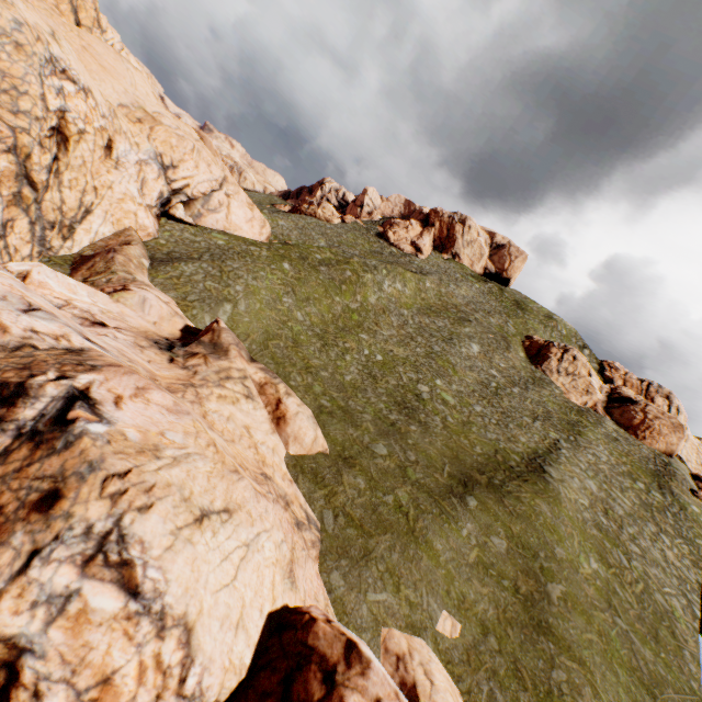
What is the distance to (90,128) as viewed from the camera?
24109mm

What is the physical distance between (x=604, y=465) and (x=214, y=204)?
166 feet

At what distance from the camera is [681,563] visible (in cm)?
2773

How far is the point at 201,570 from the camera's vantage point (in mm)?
8422

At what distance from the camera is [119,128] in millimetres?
29125

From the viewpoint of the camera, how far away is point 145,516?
8070 mm

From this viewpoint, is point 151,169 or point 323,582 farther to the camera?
point 151,169

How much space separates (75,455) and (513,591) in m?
20.1

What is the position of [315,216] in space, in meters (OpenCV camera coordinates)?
(-7.68, -28.95, 75.62)

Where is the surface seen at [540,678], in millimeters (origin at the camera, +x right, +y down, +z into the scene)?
(7783, 13467, 14438)

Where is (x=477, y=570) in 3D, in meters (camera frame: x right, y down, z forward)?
(6.51, 11.31, 18.05)

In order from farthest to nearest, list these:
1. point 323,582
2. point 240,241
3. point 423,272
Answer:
1. point 423,272
2. point 240,241
3. point 323,582

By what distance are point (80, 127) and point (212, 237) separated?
1530 cm

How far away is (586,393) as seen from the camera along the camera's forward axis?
51500 mm

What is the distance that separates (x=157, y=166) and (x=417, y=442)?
34.8m

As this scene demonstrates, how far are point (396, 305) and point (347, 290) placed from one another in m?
8.62

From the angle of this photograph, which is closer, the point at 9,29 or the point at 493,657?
the point at 493,657

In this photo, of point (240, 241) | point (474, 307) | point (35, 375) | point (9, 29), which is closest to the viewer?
point (35, 375)

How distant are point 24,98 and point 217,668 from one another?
2878 centimetres

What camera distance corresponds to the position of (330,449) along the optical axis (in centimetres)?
2209

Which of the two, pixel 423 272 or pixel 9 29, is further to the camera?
pixel 423 272

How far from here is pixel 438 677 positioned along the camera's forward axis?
12.6 meters

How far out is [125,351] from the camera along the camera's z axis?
15.8m
